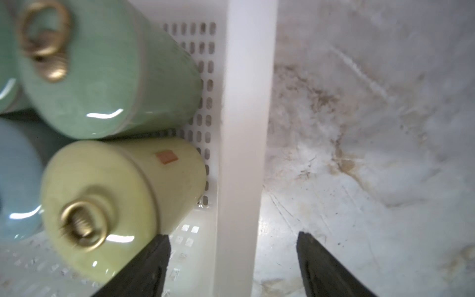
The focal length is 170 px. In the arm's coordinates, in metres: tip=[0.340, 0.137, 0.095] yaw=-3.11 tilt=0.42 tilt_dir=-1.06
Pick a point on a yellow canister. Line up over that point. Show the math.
Yellow canister: pixel (108, 205)
Where the gripper would land: (234, 242)
Gap right in the image ≈ -0.058 m
Gap up in the image ≈ 0.026 m
Image right, in the arm's axes = (cos(yaw), sin(yaw)) = (cos(-3.11), sin(-3.11)) = (-1.000, -0.032)
Image up, in the arm's axes = (-sin(yaw), cos(yaw)) = (0.032, -1.000)
Move = gap right × image right + gap up × image up = -0.058 × (-1.000, -0.032) + 0.026 × (0.032, -1.000) = (0.059, -0.024) m
Target = tip + move = (0.340, 0.137) + (0.059, -0.024) = (0.399, 0.113) m
Length of the move = √(0.059² + (-0.024)²) = 0.064 m
Already lined up (within 0.02 m)? 0.064 ≥ 0.02, so no
